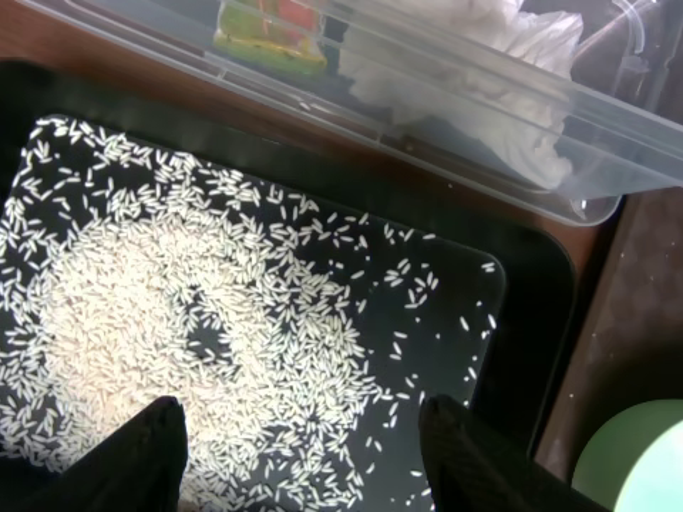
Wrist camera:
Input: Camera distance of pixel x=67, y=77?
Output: 19.8 centimeters.
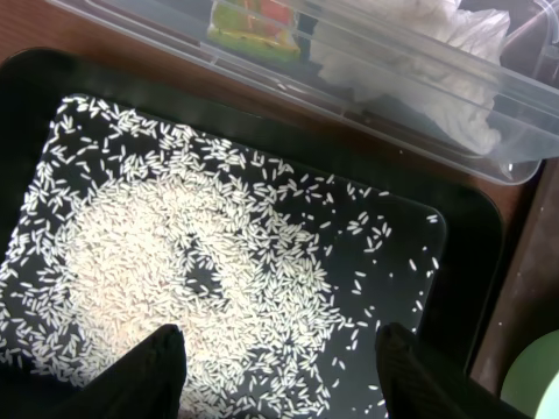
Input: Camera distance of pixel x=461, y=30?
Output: 20.0 centimeters.
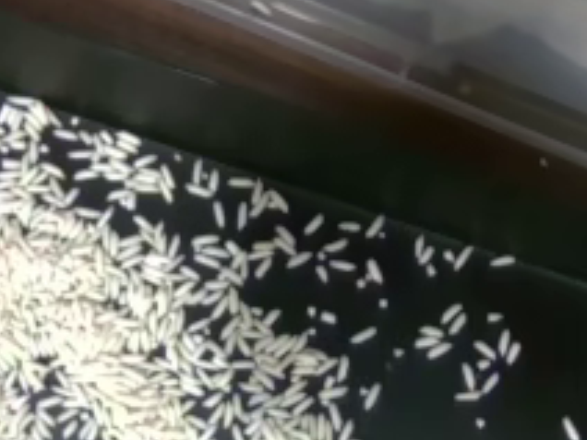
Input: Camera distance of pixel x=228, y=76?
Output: 23.2 centimeters.
